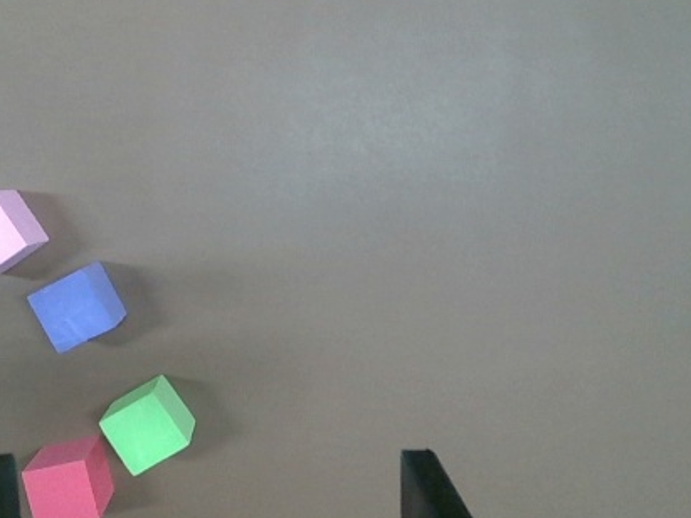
After a vertical cut through the gripper's center, which piece, right or left, should I keep to hold on to the green cube at (148,424)?

Left

With the gripper at the image centre, which of its sides is less likely to bump the green cube at (148,424), right or left?

Right

From the camera's view, to sweep the purple cube at (76,306) away from the gripper, do you sweep to the left?

Yes

